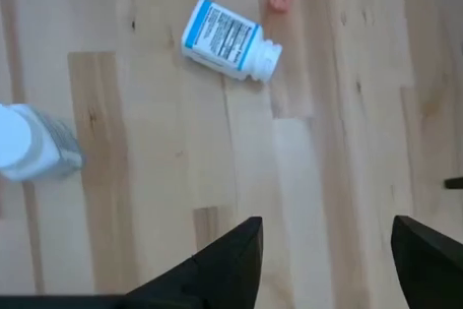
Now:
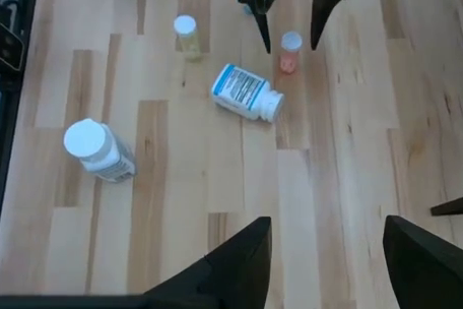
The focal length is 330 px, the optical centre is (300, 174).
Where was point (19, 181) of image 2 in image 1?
out of view
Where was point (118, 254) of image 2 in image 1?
[79, 273]
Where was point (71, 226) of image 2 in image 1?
[0, 244]
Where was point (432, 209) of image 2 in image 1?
[446, 182]
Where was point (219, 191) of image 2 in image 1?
[204, 179]
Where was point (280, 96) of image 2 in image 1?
[278, 48]
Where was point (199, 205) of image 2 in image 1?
[180, 199]
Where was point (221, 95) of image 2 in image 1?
[197, 47]
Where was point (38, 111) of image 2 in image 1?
out of view
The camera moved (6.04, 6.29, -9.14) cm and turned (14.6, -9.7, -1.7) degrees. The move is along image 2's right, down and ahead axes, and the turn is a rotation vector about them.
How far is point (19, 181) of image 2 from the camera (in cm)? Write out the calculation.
Same point in image 1: out of view, so can't triangulate
Depth: about 38.4 cm
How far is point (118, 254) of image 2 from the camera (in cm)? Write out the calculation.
Same point in image 1: (79, 273)
Lens distortion: small
Without the rotation = (79, 273) rotated by (-14.6, 9.7, 1.7) degrees = (130, 353)
Shift in y = 353 - 254 = 99 px
Pixels from centre = 353 - 174 = 179 px
Depth = (focal length * move down - pixels from centre * move ahead) / shift = (330 * 6.29 - 179 * (-9.14)) / 99 = (2075.7 - (-1636.06)) / 99 = 3711.76 / 99 = 37.5 cm
